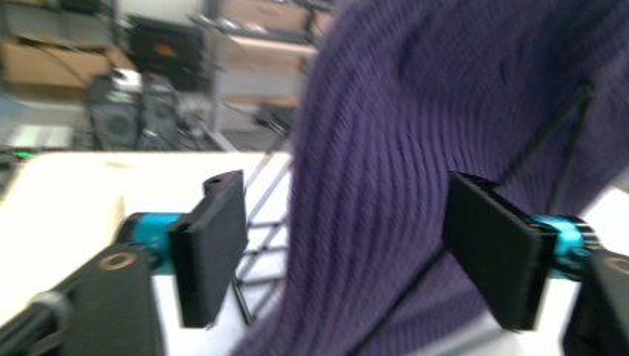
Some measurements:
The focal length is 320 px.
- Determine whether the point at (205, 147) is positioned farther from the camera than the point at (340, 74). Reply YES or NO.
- YES.
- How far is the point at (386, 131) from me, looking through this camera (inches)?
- 4.3 inches.
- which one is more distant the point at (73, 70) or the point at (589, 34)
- The point at (73, 70).
